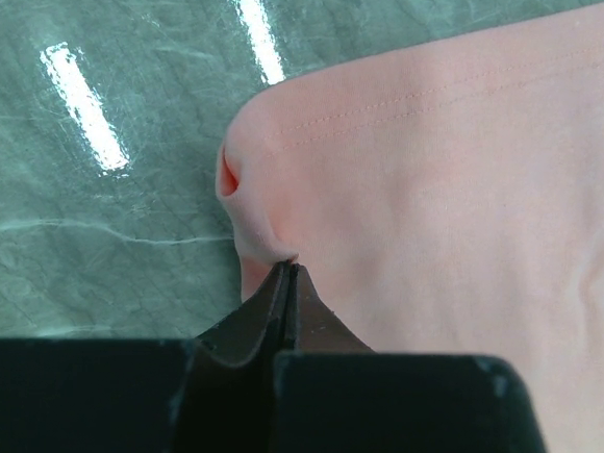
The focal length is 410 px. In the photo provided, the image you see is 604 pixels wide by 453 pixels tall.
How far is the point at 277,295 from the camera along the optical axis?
0.359 ft

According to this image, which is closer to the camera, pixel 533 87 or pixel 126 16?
pixel 126 16

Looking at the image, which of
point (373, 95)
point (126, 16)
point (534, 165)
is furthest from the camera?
point (534, 165)

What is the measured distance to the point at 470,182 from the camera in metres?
0.176

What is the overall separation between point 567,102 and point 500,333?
4.48 inches

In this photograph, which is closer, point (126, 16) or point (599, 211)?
point (126, 16)

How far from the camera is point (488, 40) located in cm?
16.1

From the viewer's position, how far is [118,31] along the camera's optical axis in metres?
0.134

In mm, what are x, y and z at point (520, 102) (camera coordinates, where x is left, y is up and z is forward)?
(-93, 53, 170)

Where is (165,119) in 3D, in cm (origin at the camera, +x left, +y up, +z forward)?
(4.9, 3.8, 14.5)

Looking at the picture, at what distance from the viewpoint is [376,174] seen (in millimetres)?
166

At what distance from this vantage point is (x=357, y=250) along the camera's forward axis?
17.4 cm

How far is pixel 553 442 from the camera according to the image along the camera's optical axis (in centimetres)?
23.8

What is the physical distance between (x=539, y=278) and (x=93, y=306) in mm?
204

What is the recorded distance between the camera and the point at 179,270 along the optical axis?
162 mm

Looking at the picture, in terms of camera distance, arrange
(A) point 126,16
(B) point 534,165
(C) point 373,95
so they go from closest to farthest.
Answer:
1. (A) point 126,16
2. (C) point 373,95
3. (B) point 534,165

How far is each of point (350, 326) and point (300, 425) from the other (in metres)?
0.159

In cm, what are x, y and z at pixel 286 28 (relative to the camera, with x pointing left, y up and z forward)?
(0.5, 7.1, 14.5)

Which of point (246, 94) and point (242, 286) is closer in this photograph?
point (246, 94)

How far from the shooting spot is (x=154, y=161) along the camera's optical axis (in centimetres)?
14.8

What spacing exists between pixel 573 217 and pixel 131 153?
20.0cm

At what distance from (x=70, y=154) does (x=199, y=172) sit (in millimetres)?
44

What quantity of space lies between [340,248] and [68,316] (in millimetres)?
110
